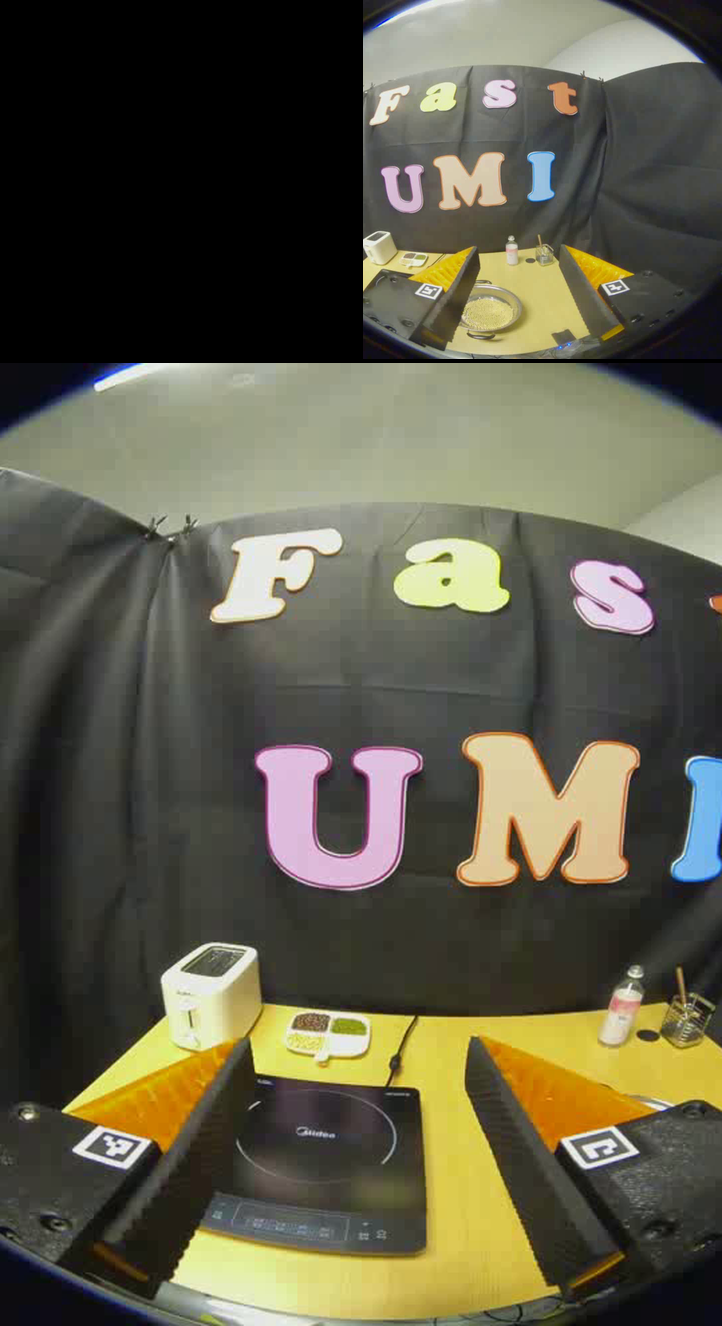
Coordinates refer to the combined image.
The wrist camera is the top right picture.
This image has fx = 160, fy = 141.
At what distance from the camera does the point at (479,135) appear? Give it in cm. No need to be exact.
74
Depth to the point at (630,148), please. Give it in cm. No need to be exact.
79
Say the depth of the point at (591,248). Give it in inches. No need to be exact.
38
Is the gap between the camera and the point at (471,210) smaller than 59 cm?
No
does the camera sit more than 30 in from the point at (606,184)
Yes
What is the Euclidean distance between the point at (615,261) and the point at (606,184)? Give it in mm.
542
